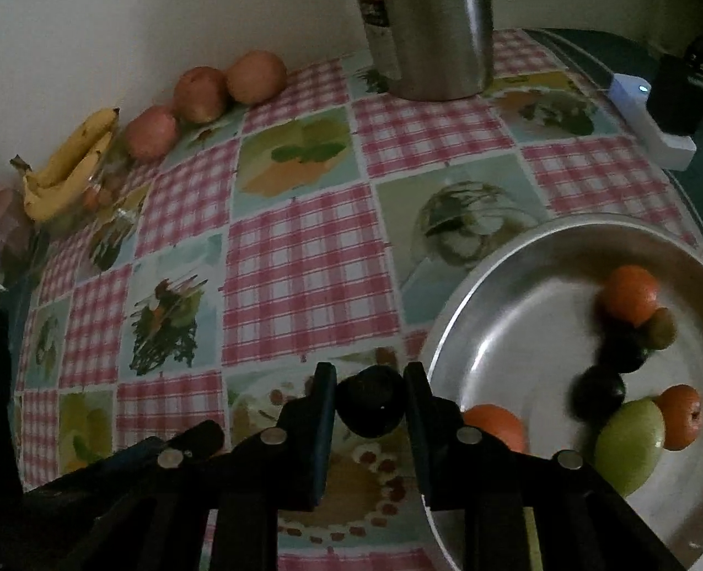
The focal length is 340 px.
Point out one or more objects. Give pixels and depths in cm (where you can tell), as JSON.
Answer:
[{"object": "white charger", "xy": [649, 119]}, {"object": "dark plum", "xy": [371, 402], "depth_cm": 11.1}, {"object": "kiwi", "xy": [663, 329]}, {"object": "green apple", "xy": [629, 445], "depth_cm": 10.5}, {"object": "round steel tray", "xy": [478, 304], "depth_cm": 16.9}, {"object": "steel thermos jug", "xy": [423, 1], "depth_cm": 20.0}]

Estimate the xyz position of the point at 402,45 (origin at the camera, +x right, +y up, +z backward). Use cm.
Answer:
(4.3, 21.4, -24.5)

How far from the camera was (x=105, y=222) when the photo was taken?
0.356 metres

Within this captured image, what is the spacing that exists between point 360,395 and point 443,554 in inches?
3.54

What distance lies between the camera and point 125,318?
270mm

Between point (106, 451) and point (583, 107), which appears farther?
point (583, 107)

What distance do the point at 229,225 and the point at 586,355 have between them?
0.286 m

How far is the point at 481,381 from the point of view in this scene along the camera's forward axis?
0.171 meters

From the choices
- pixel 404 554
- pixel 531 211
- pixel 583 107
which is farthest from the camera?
pixel 583 107

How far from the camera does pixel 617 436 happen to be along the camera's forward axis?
11.3 cm

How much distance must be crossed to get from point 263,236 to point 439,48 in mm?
226

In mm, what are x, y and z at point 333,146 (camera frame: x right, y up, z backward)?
(-17, 125, -286)

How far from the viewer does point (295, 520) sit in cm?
16.3

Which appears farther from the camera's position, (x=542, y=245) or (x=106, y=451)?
(x=106, y=451)

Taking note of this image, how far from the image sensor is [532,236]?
0.166 meters

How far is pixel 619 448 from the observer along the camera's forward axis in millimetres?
109

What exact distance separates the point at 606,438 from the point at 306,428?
0.146 meters

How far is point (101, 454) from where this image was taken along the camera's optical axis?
214mm
